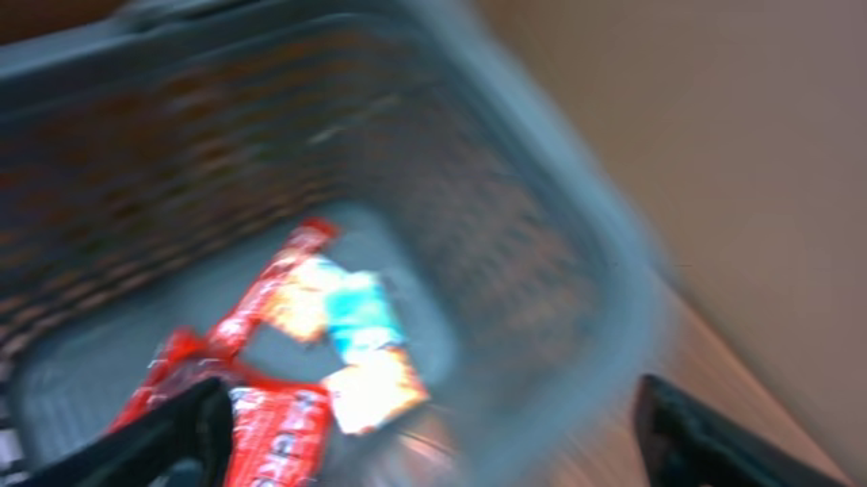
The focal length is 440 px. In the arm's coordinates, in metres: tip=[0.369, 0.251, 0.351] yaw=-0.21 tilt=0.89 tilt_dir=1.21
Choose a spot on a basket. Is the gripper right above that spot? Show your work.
Basket: at (212, 119)
Where the gripper would land: (367, 427)
Offset right in the image ~ -0.124 m
Offset up in the image ~ 0.190 m
Image right, in the arm's axes = (cos(yaw), sin(yaw)) = (cos(-0.21), sin(-0.21)) = (0.978, -0.208)
Image up, in the arm's axes = (-sin(yaw), cos(yaw)) = (0.208, 0.978)
Move = offset right * image right + offset up * image up = -0.124 * (0.978, -0.208) + 0.190 * (0.208, 0.978) = (-0.082, 0.212) m
Target = tip + move = (0.369, 0.251) + (-0.082, 0.212) = (0.287, 0.463) m
Distance to move = sqrt((-0.082)**2 + 0.212**2) = 0.227 m
Lined up (within 0.02 m)? 0.227 >= 0.02, so no
